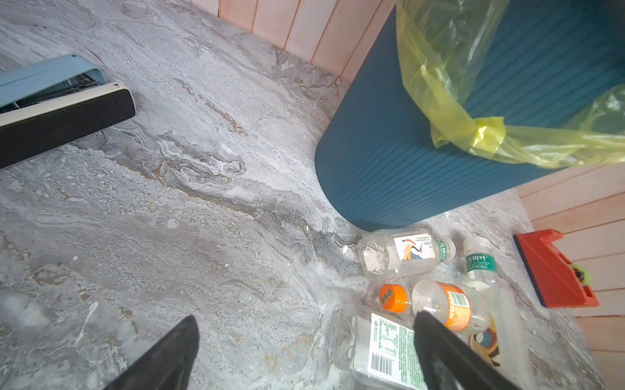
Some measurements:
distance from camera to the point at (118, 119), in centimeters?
About 24.6 cm
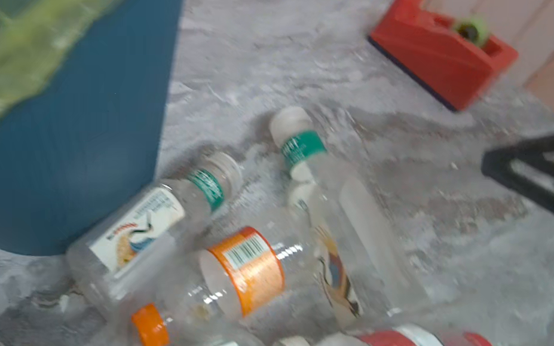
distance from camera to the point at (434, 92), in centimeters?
About 55.9 cm
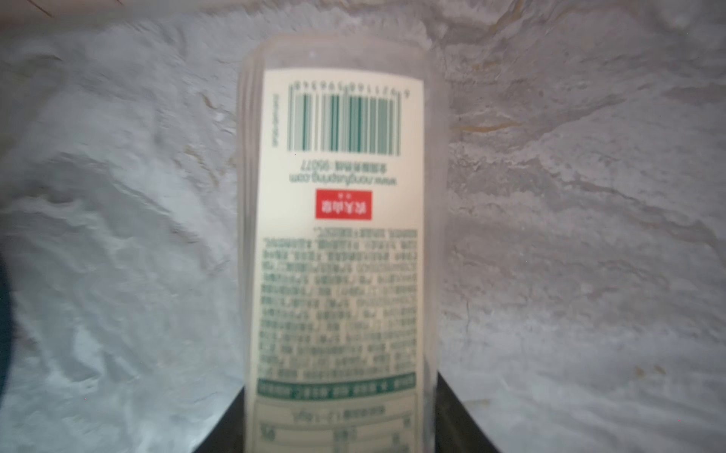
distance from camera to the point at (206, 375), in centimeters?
About 15.3 cm
